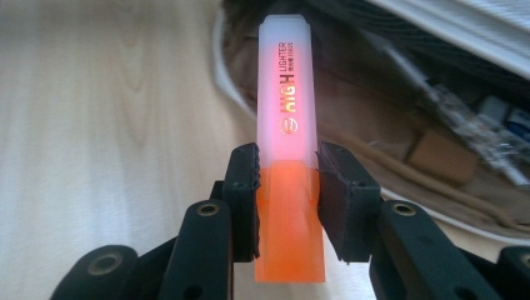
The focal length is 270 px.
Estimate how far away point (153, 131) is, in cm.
15.8
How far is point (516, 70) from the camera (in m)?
0.09
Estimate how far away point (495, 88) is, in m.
0.14
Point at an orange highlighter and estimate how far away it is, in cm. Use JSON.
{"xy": [289, 263], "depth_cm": 7.5}
